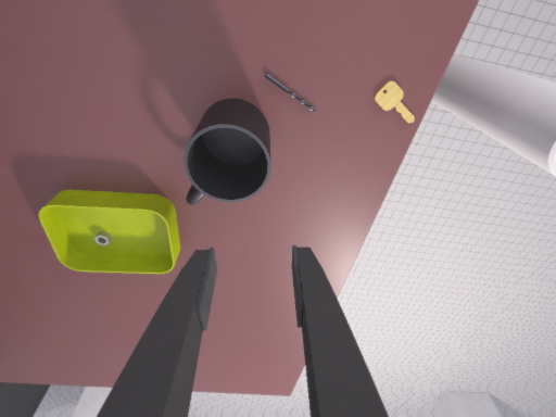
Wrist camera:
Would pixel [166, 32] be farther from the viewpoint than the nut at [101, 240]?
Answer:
No.
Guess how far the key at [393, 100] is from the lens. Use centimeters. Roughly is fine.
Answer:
The key at [393, 100] sits about 30 cm away.
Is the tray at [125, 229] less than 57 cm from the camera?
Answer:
Yes.
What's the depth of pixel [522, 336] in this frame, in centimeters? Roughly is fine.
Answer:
About 194 cm.
